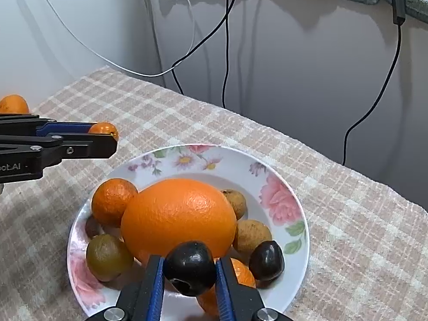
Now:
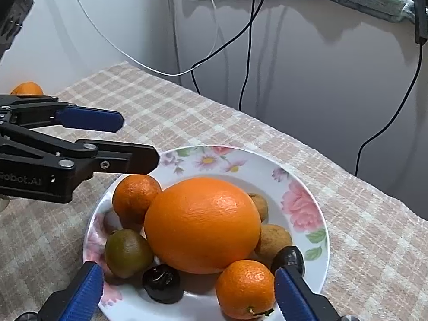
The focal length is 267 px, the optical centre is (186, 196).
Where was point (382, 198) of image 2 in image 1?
[367, 184]
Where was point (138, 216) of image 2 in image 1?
[117, 220]
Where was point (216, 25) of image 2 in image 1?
[193, 22]
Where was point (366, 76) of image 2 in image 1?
[347, 61]
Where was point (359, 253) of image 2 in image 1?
[345, 242]
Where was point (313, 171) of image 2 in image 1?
[294, 162]
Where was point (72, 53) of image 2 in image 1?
[53, 62]
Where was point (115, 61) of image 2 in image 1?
[96, 67]
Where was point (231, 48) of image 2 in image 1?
[210, 44]
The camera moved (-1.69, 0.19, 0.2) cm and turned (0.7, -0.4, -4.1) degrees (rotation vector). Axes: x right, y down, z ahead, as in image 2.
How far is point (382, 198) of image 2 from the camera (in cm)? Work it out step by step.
In image 1: (367, 184)
Lens distortion: too large to triangulate
Depth ≈ 22.6 cm
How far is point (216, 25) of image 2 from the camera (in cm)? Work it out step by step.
In image 1: (193, 22)
Lens distortion: too large to triangulate
Depth ≈ 44.1 cm
